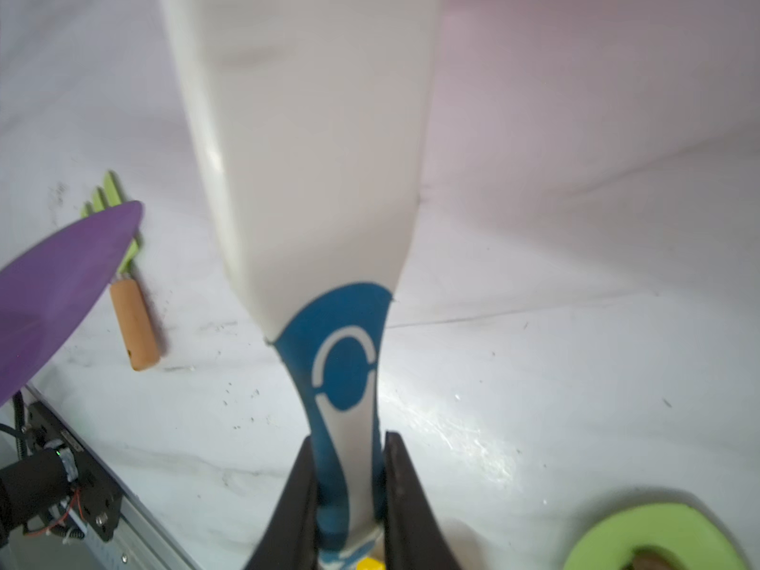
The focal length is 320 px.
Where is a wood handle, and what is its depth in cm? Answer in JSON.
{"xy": [129, 305], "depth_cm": 29.0}
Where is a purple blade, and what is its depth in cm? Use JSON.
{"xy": [24, 311], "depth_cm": 12.6}
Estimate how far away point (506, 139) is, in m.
0.17
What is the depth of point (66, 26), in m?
0.33
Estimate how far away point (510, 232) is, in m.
0.17
